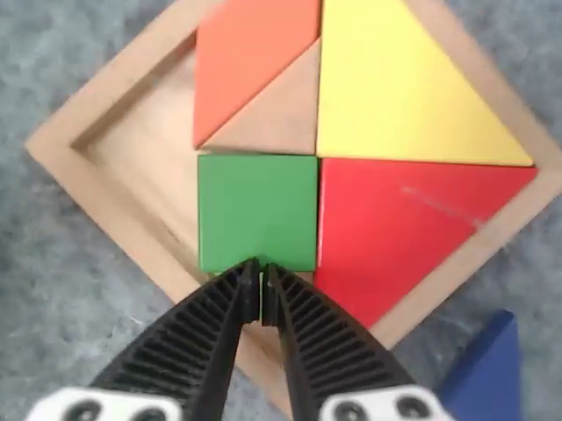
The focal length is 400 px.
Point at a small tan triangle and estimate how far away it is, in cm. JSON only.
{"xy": [277, 115], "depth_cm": 12.2}
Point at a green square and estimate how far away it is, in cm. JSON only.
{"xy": [258, 210], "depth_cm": 12.4}
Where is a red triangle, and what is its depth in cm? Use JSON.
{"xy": [395, 229], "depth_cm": 12.5}
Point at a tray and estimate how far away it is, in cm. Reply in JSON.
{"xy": [133, 171], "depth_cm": 12.9}
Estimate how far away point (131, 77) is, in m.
0.121
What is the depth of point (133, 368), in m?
0.084
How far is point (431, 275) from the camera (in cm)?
12.6
